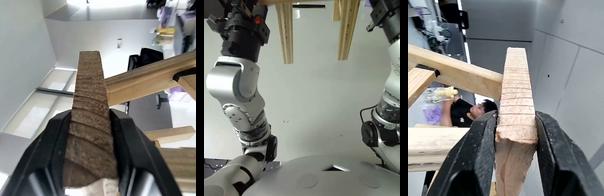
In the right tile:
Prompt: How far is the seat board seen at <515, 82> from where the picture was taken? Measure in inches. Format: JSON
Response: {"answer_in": 4.9}

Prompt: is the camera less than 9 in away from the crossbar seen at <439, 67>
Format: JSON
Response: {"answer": true}

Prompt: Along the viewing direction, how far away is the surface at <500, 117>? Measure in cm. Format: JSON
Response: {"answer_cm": 8.7}

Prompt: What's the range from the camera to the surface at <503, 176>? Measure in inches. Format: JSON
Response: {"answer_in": 3.8}

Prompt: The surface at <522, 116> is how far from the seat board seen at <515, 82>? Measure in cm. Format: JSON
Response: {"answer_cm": 4.6}

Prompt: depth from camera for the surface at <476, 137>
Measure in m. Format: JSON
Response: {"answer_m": 0.063}

